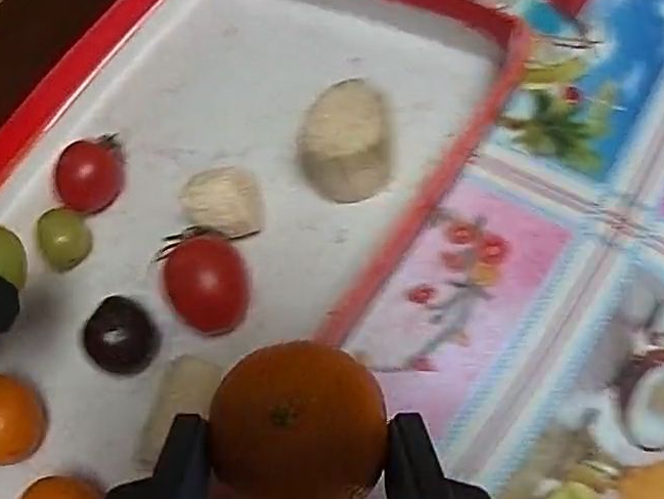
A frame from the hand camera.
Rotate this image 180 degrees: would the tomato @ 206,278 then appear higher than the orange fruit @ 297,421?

no

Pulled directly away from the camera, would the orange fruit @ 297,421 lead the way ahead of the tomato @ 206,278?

no

